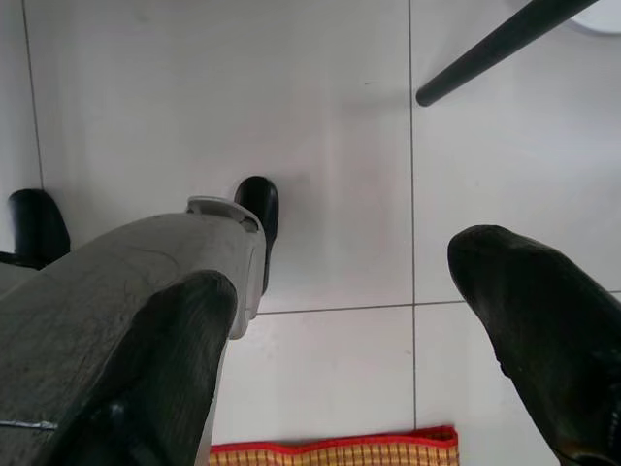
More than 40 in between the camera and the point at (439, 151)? no
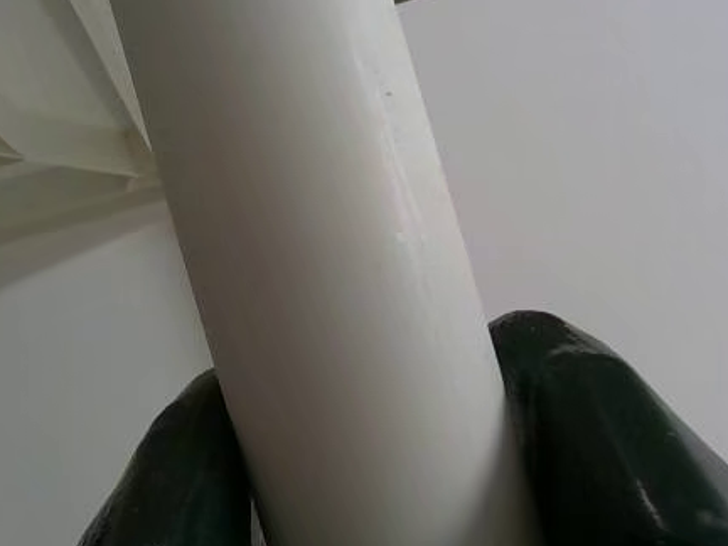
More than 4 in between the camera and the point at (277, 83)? no
